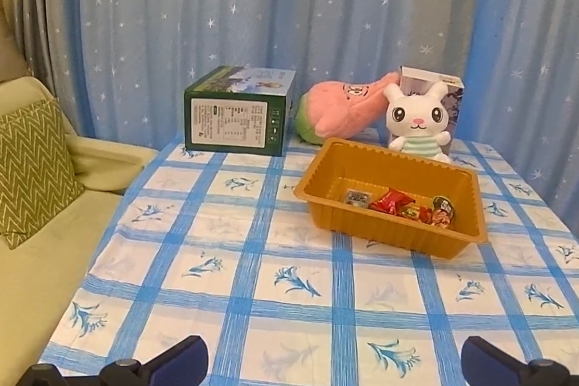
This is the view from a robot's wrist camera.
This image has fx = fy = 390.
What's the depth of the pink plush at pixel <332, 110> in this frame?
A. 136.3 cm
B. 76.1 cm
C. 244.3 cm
B. 76.1 cm
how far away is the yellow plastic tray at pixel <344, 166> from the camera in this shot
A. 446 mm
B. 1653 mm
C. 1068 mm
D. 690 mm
D. 690 mm
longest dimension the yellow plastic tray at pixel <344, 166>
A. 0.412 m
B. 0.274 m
B. 0.274 m
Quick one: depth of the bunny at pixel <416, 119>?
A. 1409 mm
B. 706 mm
B. 706 mm
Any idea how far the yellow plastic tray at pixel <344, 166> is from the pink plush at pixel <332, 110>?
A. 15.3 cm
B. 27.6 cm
A. 15.3 cm
